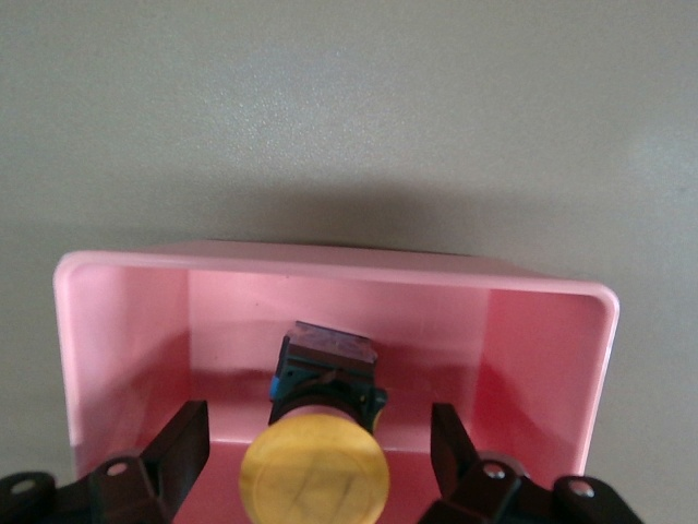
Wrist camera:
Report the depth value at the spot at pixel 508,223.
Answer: Roughly 7 in from the viewpoint.
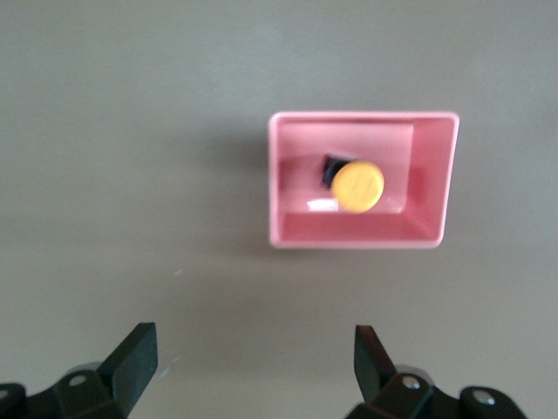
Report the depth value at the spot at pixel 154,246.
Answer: Roughly 14 in from the viewpoint.
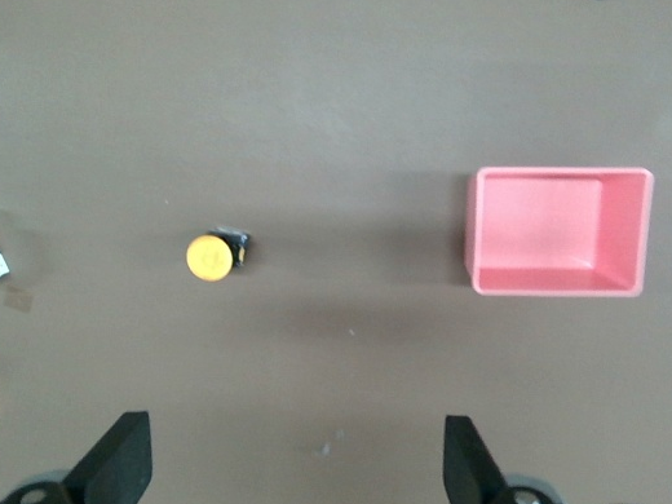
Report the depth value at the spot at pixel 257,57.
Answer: Roughly 19 in from the viewpoint.
